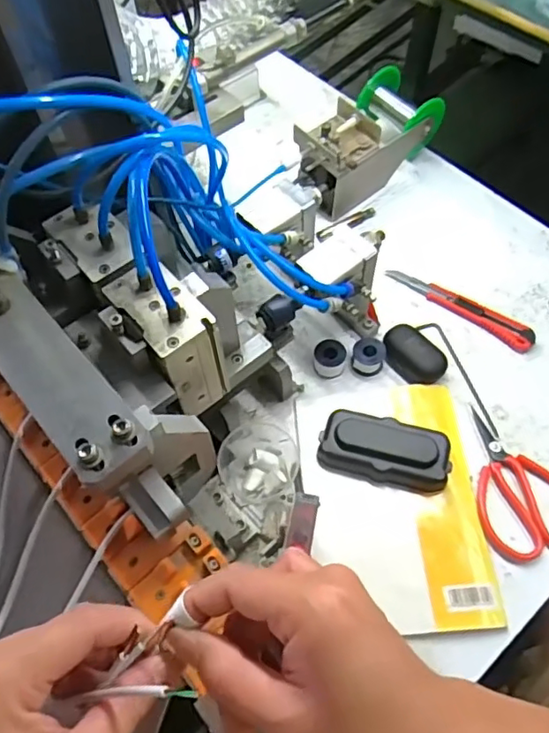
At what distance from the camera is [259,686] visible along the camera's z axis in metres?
0.239

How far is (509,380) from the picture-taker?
53.8cm

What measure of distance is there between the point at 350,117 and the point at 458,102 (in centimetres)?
140.6

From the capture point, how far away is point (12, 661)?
8.61 inches

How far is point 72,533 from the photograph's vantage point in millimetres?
367

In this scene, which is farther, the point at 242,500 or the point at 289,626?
the point at 242,500

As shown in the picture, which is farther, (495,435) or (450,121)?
(450,121)

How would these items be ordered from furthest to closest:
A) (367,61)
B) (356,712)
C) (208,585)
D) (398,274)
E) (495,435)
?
1. (367,61)
2. (398,274)
3. (495,435)
4. (208,585)
5. (356,712)

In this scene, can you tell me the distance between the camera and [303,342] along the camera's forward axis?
0.576 meters

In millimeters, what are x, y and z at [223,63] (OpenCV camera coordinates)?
(-49, -291, 561)

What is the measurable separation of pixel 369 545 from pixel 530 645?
248mm

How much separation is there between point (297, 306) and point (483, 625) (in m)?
0.281

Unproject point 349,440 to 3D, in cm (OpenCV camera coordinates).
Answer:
(6.3, 6.2, 48.7)

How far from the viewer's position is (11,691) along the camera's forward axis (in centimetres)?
21.2

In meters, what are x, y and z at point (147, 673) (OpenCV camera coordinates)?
(-0.056, 0.136, 0.259)

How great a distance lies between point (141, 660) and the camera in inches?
10.35

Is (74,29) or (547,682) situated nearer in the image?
(74,29)

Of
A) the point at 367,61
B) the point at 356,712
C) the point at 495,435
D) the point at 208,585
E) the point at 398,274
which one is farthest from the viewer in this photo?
the point at 367,61

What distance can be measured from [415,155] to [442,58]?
144.9cm

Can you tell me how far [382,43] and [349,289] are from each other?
1.513 meters

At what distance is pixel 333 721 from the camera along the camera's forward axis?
22.8cm

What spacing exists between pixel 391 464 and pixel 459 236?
287 mm

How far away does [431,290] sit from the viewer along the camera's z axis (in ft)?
1.930
